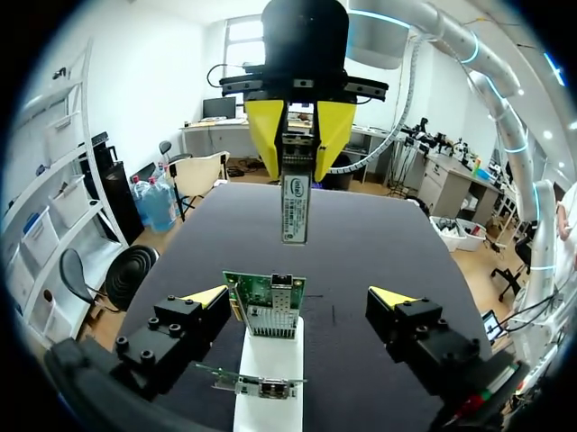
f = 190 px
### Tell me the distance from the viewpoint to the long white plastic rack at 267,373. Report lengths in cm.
17.3

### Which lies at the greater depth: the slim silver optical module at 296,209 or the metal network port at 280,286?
metal network port

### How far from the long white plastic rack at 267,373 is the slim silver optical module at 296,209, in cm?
21.1

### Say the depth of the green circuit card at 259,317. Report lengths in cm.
17.3

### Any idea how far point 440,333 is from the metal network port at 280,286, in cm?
10.8

